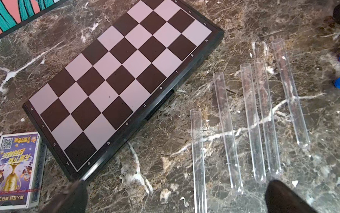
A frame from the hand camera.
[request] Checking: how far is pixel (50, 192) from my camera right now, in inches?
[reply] I'd say 10.4in.
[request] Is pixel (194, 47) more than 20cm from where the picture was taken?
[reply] Yes
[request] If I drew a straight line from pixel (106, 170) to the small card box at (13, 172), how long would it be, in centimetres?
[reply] roughly 11.9cm
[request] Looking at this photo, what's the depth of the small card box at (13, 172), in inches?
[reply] 10.1in or so.
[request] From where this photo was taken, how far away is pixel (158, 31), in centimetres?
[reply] It's about 27.5cm away.
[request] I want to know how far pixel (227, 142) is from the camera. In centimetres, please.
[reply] Roughly 25.5cm.
